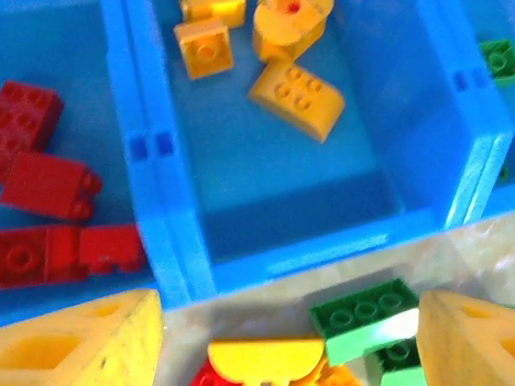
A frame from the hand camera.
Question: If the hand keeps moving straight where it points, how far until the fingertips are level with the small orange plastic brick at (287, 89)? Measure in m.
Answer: 0.206 metres

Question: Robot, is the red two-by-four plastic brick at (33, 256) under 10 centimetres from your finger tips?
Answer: no

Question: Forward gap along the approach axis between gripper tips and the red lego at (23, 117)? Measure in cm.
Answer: 17.0 centimetres

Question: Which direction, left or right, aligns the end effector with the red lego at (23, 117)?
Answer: left

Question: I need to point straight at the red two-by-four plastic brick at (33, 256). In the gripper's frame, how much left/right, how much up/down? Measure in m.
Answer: 0.144 metres to the left / 0.098 metres down

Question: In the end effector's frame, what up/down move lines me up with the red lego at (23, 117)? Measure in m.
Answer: 0.040 metres down

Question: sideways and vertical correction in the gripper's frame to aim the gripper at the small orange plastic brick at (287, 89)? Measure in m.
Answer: 0.003 metres to the left / 0.035 metres down

